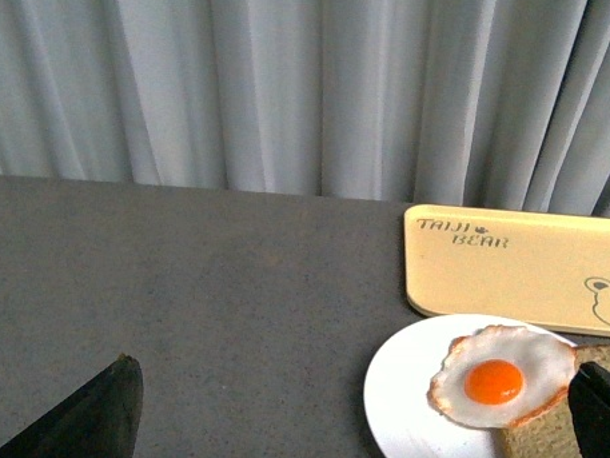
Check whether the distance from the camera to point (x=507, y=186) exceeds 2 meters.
no
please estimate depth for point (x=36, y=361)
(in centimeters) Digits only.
44.3
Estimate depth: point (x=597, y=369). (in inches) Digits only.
3.7
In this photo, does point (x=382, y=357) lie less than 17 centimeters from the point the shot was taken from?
no
